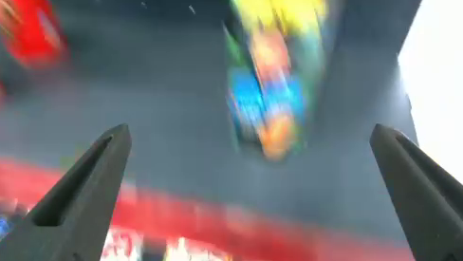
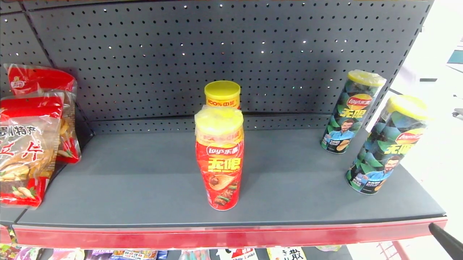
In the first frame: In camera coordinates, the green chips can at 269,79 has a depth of 238 mm.
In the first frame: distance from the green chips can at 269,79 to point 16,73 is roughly 333 mm
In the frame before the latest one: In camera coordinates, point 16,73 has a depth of 383 mm.
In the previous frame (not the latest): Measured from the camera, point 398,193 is 105 mm away.
